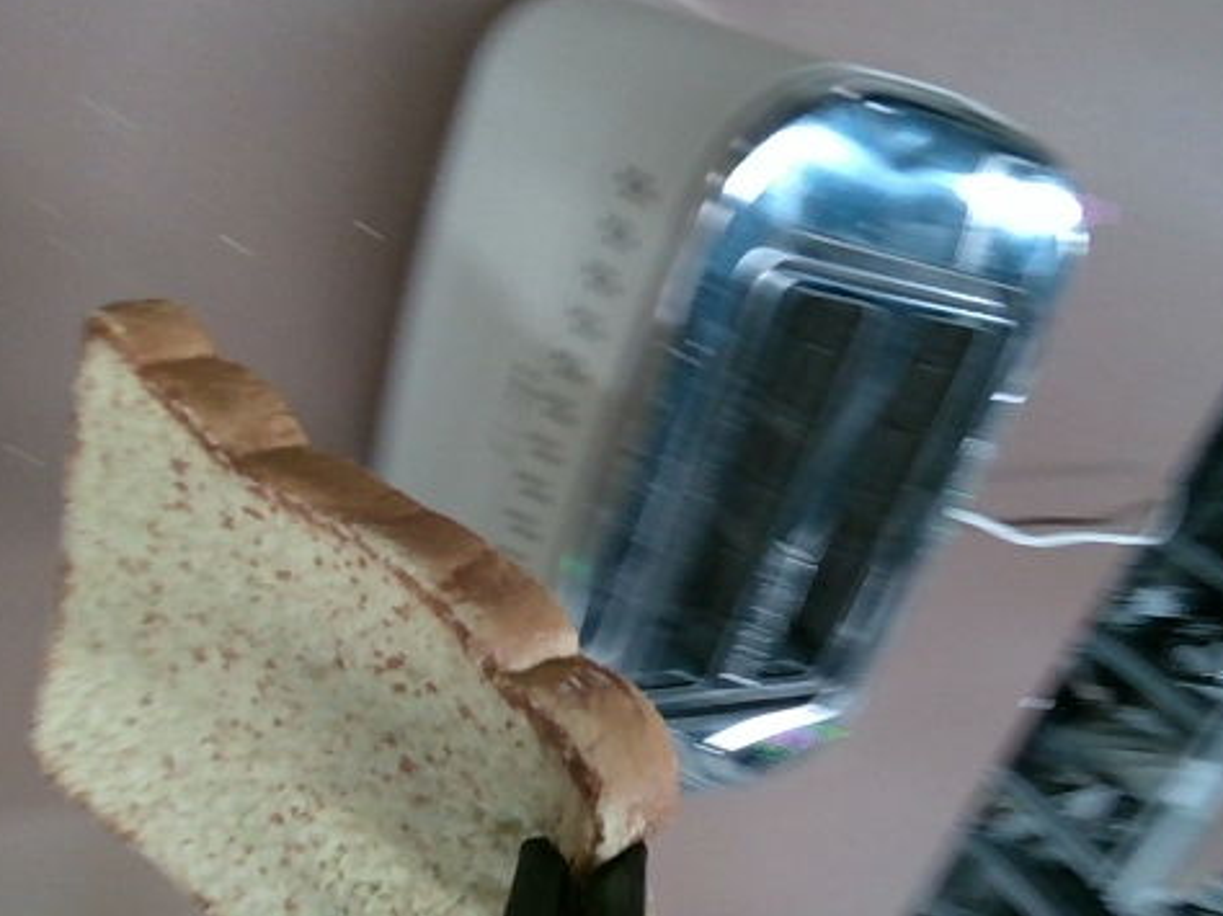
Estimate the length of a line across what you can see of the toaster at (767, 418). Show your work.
Actual size ≈ 22.3 cm
Edge pixels: (412, 274), (962, 497)
Size in pixels = sqrt((962 - 412)^2 + (497 - 274)^2) = 593 px
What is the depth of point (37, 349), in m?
0.346
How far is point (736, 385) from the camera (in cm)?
27.3
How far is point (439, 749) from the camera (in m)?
0.161
